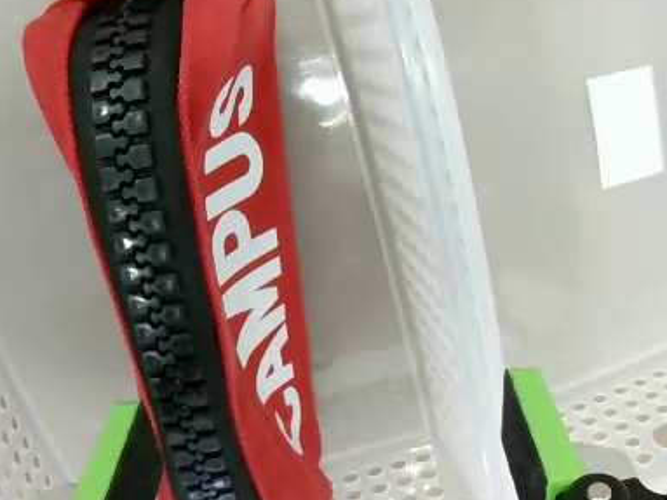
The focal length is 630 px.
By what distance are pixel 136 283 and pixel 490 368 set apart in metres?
0.119

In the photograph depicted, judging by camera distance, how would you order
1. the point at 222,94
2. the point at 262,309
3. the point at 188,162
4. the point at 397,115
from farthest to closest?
the point at 262,309, the point at 397,115, the point at 222,94, the point at 188,162

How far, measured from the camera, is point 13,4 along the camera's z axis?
21.4cm

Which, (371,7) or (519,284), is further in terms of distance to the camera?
(519,284)

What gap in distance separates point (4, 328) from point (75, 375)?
3.9cm

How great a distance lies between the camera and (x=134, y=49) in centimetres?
14.0

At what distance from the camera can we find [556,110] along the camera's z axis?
0.255m

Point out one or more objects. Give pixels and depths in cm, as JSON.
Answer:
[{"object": "chunky black plastic zip", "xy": [138, 229], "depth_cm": 14.7}, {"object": "soft red cloth zip pouch", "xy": [225, 11], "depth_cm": 16.1}]

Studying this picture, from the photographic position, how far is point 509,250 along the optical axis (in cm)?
27.3

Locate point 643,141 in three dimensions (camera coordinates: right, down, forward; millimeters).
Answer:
(144, -48, 265)

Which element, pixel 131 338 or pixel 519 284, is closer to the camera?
pixel 131 338

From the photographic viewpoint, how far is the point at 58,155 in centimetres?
23.6

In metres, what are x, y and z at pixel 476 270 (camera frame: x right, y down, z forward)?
(0.045, 0.007, 0.194)

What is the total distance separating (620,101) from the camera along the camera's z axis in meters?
0.258

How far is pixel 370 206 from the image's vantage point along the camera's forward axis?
26.1 centimetres

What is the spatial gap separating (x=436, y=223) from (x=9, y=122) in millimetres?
171

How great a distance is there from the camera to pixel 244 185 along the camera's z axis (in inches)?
8.33

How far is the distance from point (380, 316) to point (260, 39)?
0.133m
